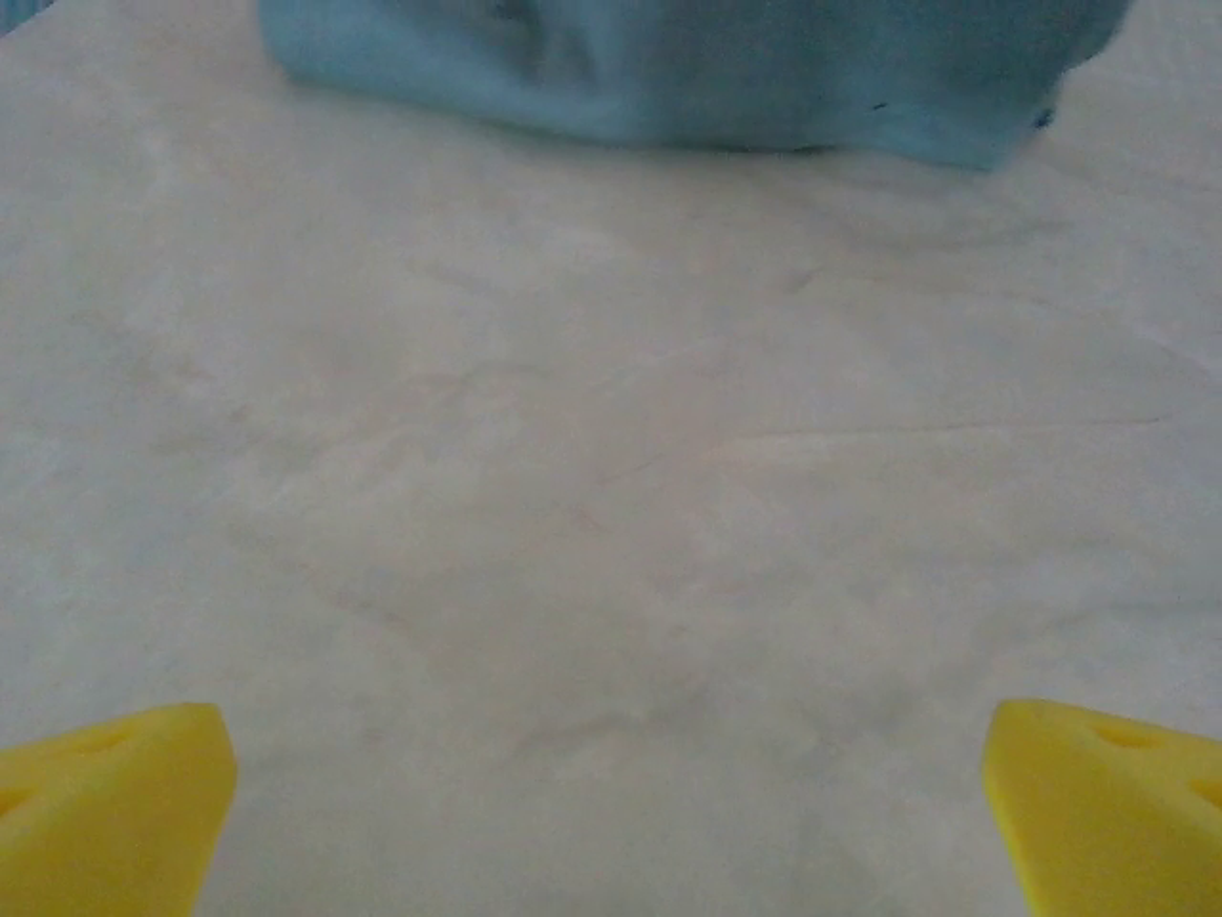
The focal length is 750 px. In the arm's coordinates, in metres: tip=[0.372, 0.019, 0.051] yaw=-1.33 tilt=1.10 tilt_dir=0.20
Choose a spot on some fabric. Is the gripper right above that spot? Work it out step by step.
Fabric: at (944, 81)
Going straight down, the gripper lands at: (589, 805)
Error right in the image ≈ 0.093 m
Error up in the image ≈ 0.174 m
Image right, in the arm's axes = (cos(yaw), sin(yaw)) = (cos(-1.33), sin(-1.33)) = (0.238, -0.971)
Image up, in the arm's axes = (-sin(yaw), cos(yaw)) = (0.971, 0.238)
Move = error right × image right + error up × image up = 0.093 × (0.238, -0.971) + 0.174 × (0.971, 0.238) = (0.191, -0.049) m
Target = tip + move = (0.372, 0.019) + (0.191, -0.049) = (0.563, -0.030) m
Distance to move = √(0.191² + (-0.049)²) = 0.197 m
Lined up (within 0.02 m)? 0.197 ≥ 0.02, so no
